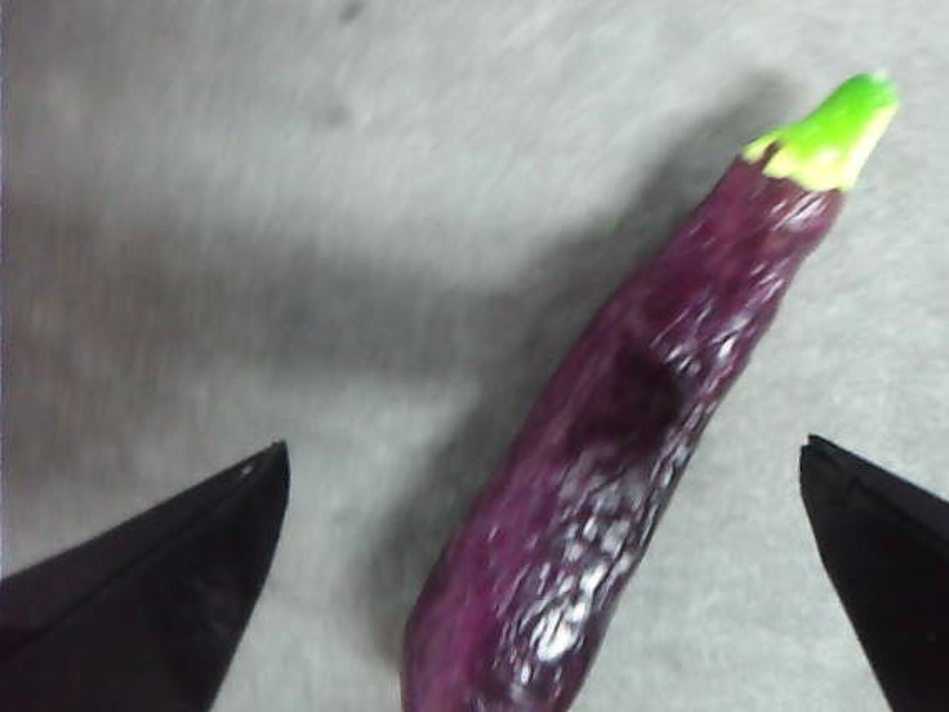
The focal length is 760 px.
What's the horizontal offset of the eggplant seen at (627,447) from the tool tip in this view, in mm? Maybe 17 mm right.
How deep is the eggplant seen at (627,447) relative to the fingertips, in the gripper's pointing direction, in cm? Estimated 2.6 cm.
